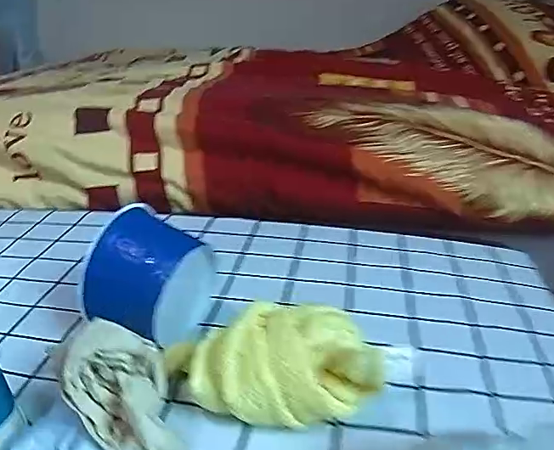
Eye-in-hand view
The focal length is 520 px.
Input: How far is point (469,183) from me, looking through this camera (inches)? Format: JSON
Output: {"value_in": 20}
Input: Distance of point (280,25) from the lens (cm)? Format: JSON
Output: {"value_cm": 190}
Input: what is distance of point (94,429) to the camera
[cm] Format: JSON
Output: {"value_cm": 19}
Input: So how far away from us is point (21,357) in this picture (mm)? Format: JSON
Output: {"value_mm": 298}
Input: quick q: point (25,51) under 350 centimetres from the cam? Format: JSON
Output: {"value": true}
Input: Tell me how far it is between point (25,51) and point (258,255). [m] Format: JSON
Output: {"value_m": 1.94}
